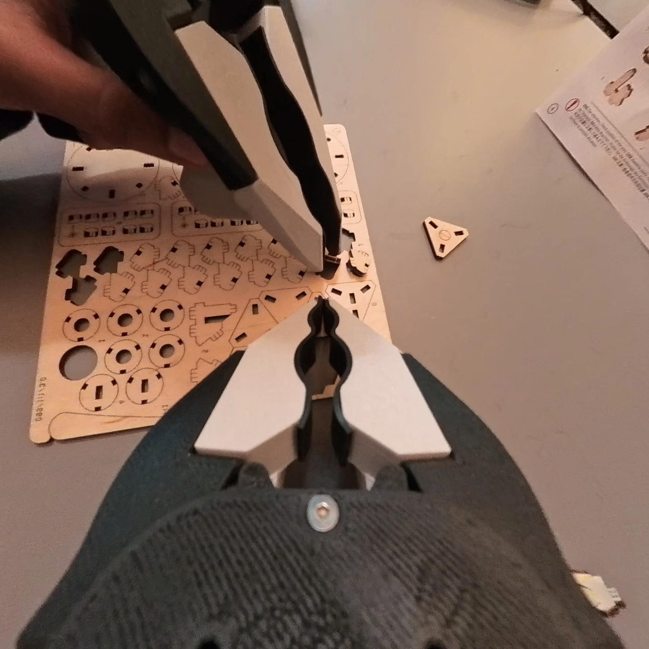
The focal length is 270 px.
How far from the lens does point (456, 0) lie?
0.824 feet

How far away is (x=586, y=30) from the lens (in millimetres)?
253

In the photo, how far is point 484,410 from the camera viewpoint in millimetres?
149

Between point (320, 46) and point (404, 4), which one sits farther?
point (404, 4)

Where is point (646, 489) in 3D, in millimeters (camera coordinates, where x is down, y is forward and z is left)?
(87, 143, -170)

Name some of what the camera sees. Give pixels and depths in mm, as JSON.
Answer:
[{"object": "laser-cut wooden puzzle sheet", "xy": [147, 316], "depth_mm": 148}, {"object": "printed instruction leaflet", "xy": [604, 116], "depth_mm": 191}, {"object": "plain grey tabletop", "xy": [491, 316], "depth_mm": 166}]

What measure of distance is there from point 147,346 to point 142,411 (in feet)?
0.107

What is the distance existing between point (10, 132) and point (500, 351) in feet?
0.927

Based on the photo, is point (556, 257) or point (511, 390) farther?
point (556, 257)

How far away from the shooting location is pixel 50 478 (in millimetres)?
125

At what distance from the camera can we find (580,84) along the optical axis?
0.197 meters

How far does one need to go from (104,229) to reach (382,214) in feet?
0.559

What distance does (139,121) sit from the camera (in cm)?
9.5

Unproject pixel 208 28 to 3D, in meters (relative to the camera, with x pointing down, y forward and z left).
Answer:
(-0.087, 0.080, 0.034)

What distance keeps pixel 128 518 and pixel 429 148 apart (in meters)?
0.249

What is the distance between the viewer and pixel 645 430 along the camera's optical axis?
15.2cm

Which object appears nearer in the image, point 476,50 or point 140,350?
point 140,350

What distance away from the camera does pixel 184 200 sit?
0.169 meters
